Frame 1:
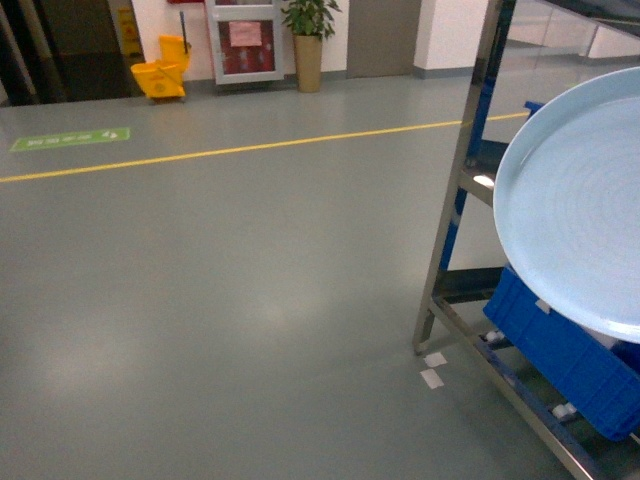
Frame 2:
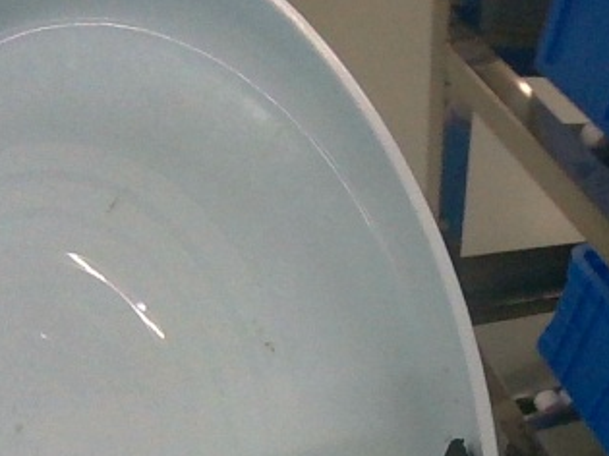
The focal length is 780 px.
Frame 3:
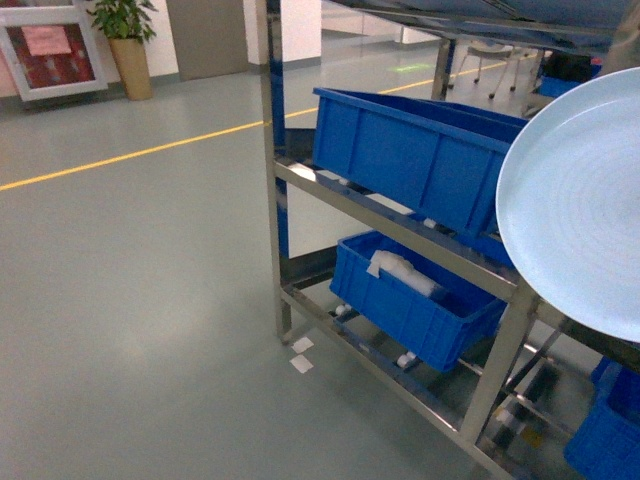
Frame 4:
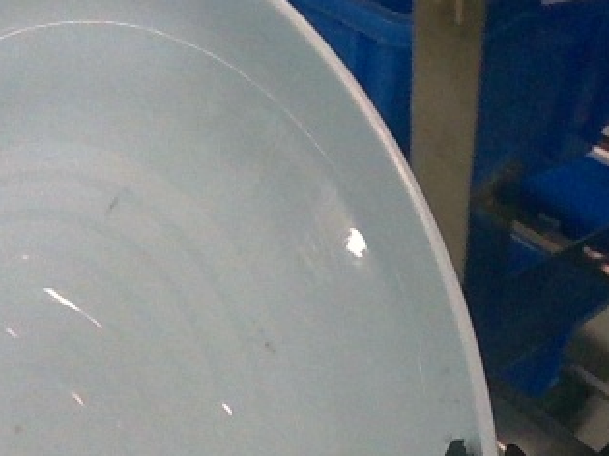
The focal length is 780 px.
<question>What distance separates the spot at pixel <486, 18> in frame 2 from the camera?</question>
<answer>Roughly 31.5 inches from the viewpoint.</answer>
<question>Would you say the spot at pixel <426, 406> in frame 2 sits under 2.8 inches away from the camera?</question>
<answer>no</answer>
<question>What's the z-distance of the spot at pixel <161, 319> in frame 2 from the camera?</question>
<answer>5.1 inches.</answer>
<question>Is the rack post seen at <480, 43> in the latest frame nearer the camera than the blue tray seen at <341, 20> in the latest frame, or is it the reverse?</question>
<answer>The rack post, it seems.</answer>
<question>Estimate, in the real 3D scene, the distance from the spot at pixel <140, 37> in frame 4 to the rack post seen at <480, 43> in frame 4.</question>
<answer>The distance is about 7.9 inches.</answer>
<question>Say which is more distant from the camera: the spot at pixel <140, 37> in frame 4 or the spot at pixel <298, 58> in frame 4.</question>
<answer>The spot at pixel <140, 37> in frame 4 is more distant.</answer>
